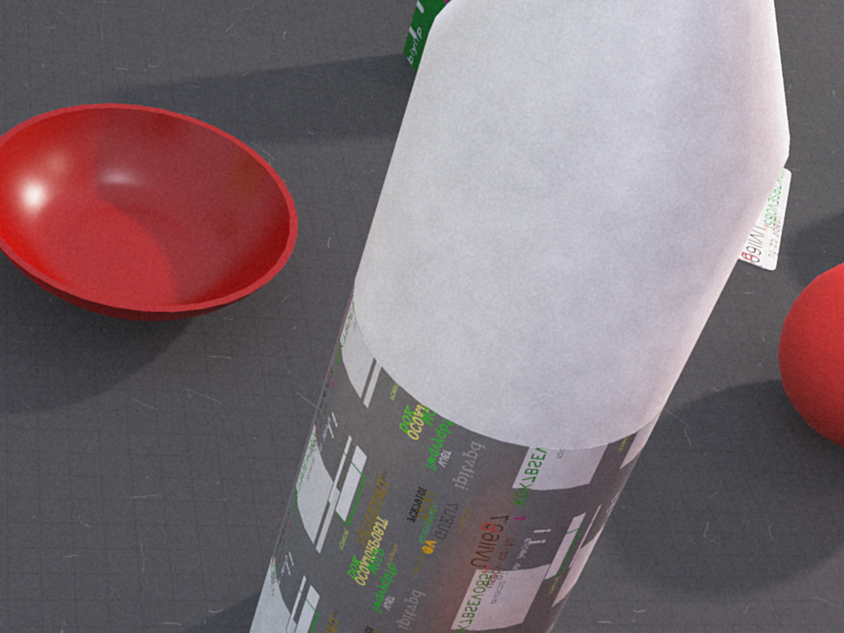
Operator: Which one is less deep in the scene, the bowl seen at (141, 211) or the surface at (604, 401)?
Robot: Of the surface at (604, 401) and the bowl seen at (141, 211), the one nearer the lens is the surface at (604, 401).
Operator: What depth would a depth sensor at the camera report for the surface at (90, 434) in inches?
Robot: The depth of the surface at (90, 434) is 22.5 inches.
Operator: Does the surface at (154, 288) or the surface at (169, 581) sit farther from the camera?
Robot: Seen from the camera, of the surface at (154, 288) and the surface at (169, 581) the further one is the surface at (154, 288).
Operator: which is nearer, the surface at (564, 4) or the surface at (799, 323)
Robot: Of the surface at (799, 323) and the surface at (564, 4), the one nearer the lens is the surface at (564, 4).
Operator: What is the depth value of the surface at (536, 369) in inches?
Robot: Measured from the camera, the surface at (536, 369) is 15.0 inches away.
Operator: Distance from the bowl seen at (141, 211) to the surface at (169, 581) in inches?
Robot: The straight-line distance between the surface at (169, 581) and the bowl seen at (141, 211) is 7.2 inches.
